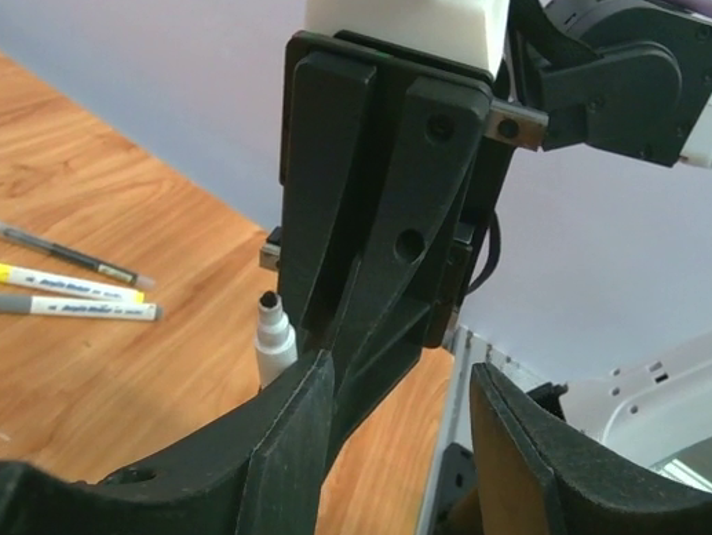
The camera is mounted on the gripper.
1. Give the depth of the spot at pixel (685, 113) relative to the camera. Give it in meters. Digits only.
0.238
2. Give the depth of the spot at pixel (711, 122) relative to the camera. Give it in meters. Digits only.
0.241
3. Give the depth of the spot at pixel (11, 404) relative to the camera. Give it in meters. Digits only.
0.371
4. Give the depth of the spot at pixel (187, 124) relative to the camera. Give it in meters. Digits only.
0.718
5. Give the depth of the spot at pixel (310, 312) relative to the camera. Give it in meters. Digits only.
0.172
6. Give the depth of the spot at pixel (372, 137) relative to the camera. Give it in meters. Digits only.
0.171
